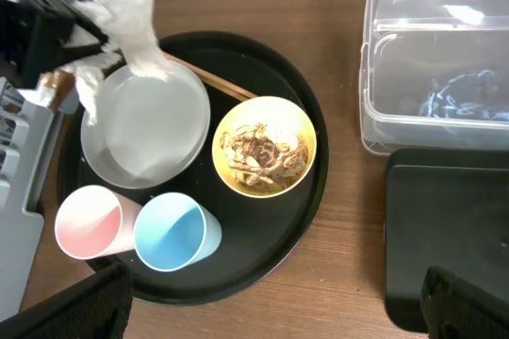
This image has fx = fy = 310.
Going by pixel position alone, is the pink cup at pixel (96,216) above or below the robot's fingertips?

The pink cup at pixel (96,216) appears above the robot's fingertips in the image.

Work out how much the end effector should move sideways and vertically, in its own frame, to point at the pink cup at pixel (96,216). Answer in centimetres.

Move 20.6cm to the left and 12.2cm down.

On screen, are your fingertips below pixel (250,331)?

No.

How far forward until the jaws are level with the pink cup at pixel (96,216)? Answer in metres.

About 0.220m, forward only.

